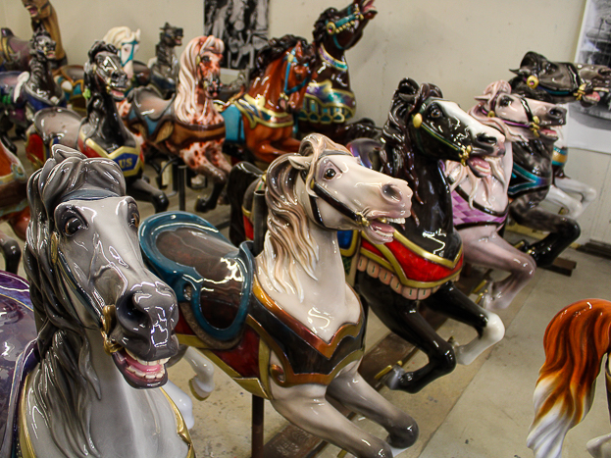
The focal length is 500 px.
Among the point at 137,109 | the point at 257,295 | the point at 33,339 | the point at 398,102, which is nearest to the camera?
the point at 33,339

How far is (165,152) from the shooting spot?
3.93 meters

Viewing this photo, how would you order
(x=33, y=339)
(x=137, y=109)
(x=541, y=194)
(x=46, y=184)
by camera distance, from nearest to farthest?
(x=46, y=184) → (x=33, y=339) → (x=541, y=194) → (x=137, y=109)

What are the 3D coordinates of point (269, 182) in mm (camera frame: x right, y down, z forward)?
(-109, -139, 1496)

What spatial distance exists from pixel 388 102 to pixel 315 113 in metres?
1.00

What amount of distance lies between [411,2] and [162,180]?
9.49ft

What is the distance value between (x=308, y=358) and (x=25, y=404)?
73cm

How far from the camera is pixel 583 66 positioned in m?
3.59

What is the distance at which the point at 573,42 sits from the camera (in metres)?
4.16

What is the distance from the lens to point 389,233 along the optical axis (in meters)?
1.41

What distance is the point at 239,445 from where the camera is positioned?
210cm

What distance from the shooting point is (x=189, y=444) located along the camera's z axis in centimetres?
106

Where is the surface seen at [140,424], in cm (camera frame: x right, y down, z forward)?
(-31, 37, 94)

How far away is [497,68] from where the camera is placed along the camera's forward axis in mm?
4496

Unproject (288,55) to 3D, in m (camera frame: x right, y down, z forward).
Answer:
(-0.13, -1.37, 3.94)

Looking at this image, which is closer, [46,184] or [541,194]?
[46,184]

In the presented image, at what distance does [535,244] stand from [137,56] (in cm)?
599

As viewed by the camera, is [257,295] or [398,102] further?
[398,102]

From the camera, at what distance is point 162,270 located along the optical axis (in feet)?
5.30

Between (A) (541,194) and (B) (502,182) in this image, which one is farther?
(A) (541,194)

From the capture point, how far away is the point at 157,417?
99 centimetres

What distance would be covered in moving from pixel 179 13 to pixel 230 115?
3078 millimetres

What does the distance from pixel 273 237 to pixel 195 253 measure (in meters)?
0.31
